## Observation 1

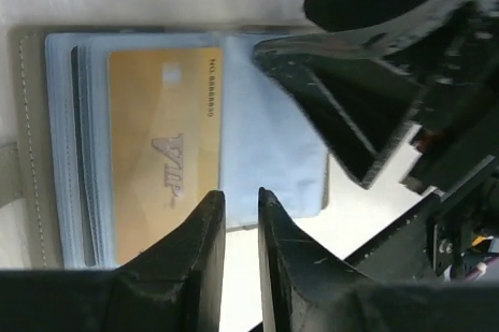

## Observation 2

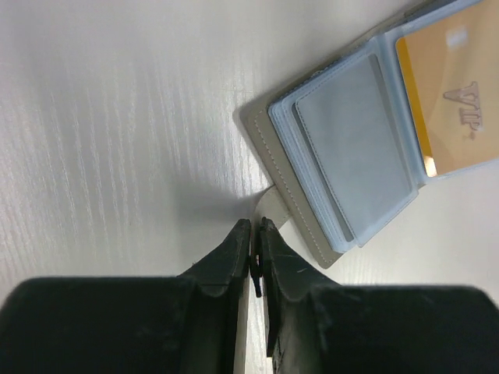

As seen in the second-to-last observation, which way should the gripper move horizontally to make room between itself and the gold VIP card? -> right
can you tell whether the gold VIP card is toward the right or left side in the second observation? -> right
